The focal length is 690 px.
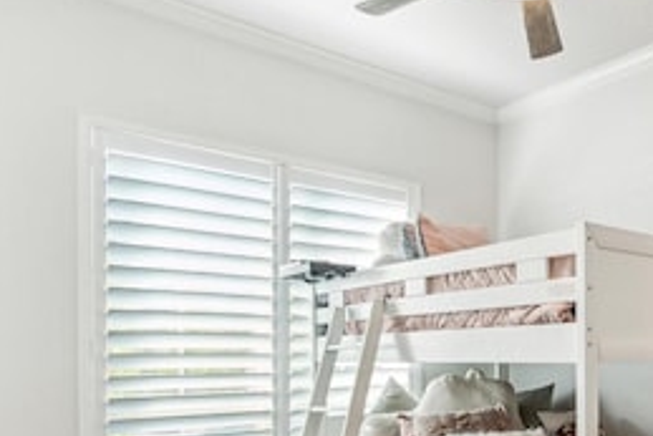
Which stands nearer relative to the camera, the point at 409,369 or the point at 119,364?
the point at 119,364

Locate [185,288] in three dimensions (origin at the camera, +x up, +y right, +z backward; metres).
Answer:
(-0.36, -0.63, -3.56)

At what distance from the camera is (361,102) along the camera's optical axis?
14.1ft

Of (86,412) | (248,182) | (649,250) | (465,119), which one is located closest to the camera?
(649,250)

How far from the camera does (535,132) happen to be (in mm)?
4490

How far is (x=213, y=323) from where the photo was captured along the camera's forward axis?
11.8ft

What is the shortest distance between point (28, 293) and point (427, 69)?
7.79ft

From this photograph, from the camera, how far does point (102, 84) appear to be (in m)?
3.60

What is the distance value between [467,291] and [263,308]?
4.39ft

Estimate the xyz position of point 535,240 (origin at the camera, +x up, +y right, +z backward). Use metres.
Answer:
(-0.07, 0.75, -2.39)

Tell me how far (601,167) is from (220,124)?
2.11 m

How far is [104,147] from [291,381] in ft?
4.60

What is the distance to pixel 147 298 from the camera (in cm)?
348

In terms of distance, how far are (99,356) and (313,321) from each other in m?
1.04

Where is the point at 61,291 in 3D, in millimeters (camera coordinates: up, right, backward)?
(-348, -1082, -3332)

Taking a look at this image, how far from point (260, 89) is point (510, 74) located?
144cm

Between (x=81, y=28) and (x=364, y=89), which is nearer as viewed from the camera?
(x=81, y=28)

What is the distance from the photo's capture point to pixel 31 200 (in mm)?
3371

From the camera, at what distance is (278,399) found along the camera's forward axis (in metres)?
3.70

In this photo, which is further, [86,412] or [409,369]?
[409,369]

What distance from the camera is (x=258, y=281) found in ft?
12.3

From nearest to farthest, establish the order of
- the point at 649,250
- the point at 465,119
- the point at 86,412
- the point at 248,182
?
1. the point at 649,250
2. the point at 86,412
3. the point at 248,182
4. the point at 465,119

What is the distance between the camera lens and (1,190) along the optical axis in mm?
3328
